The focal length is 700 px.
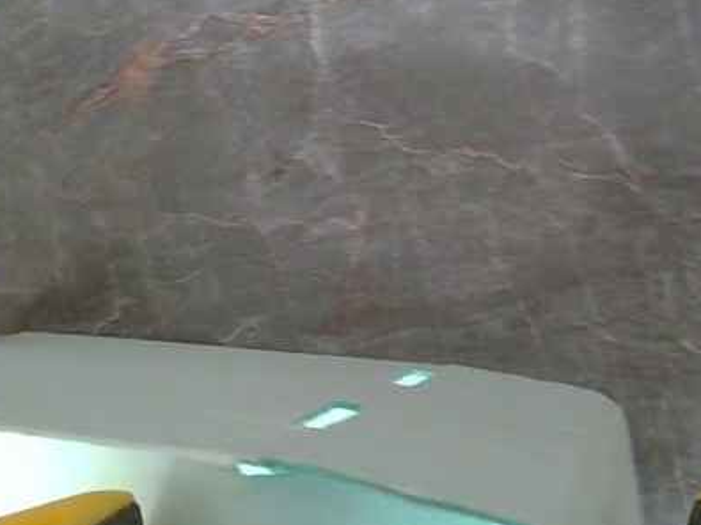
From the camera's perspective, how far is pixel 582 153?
0.545 feet

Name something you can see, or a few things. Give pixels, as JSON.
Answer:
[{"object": "paper box", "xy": [368, 419]}]

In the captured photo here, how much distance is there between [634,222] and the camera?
163 mm

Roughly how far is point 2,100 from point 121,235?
0.07 meters

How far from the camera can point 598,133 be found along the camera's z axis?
6.47 inches

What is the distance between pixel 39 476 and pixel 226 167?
0.364 feet

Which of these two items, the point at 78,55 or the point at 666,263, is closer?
the point at 666,263

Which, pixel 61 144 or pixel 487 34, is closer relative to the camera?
pixel 487 34

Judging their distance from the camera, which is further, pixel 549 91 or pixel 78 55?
pixel 78 55

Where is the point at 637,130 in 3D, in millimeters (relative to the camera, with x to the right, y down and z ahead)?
(69, -32, 160)

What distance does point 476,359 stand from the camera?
0.18 meters

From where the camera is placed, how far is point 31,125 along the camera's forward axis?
23.7 centimetres

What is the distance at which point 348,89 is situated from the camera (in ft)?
0.62

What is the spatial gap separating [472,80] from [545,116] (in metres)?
0.02

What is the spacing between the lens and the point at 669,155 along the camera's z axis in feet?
0.52

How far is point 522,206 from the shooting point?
17.4 cm

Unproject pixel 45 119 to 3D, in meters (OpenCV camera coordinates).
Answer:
(-0.099, -0.047, 0.234)

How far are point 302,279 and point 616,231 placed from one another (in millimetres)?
87
